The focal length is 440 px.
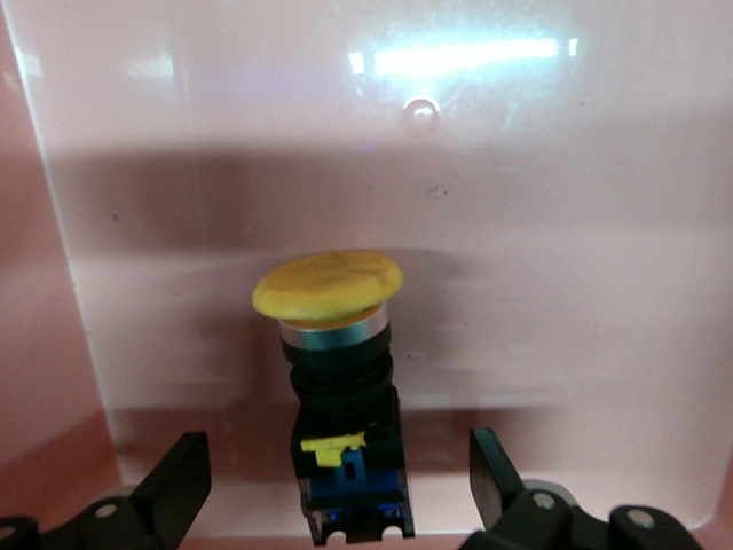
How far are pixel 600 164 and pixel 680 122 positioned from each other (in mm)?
23

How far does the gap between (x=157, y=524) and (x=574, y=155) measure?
5.88 inches

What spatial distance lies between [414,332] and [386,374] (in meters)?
0.025

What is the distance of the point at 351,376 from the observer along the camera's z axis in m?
0.113

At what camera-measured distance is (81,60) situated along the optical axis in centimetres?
11.8

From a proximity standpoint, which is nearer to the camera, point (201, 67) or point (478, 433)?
point (201, 67)

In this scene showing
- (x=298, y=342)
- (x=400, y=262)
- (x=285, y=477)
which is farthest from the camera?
(x=285, y=477)

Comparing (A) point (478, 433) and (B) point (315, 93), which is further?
(A) point (478, 433)

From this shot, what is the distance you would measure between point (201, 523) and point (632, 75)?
207 mm

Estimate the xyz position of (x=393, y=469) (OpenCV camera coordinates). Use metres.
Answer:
(0.006, 0.051, 0.116)

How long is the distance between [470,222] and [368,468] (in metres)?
0.074

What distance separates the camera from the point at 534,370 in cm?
14.5

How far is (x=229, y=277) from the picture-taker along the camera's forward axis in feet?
0.448

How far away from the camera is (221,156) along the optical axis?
0.125 meters

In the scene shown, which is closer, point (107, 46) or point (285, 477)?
point (107, 46)

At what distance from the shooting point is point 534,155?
0.124 m

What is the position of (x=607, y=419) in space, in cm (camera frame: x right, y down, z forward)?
(8.2, 4.9, 15.1)

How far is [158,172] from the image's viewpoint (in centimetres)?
12.7

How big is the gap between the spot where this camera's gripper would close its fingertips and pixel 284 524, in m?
0.041

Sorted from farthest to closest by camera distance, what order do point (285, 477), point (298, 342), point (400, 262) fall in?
point (285, 477), point (400, 262), point (298, 342)

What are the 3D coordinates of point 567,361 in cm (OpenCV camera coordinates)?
(6.5, 2.8, 14.4)

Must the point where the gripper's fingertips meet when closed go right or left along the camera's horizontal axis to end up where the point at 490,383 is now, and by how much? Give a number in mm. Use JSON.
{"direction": "right", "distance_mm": 51}

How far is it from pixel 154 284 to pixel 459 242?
9.5 cm

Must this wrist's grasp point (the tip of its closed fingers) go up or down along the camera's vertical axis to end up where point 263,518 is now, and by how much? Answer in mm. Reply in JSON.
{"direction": "down", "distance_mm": 32}

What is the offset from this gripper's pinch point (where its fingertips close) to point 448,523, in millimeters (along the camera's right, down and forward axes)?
(41, 33, 2)

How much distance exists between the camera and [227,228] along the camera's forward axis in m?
0.132

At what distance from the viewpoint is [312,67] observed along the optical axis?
0.385ft
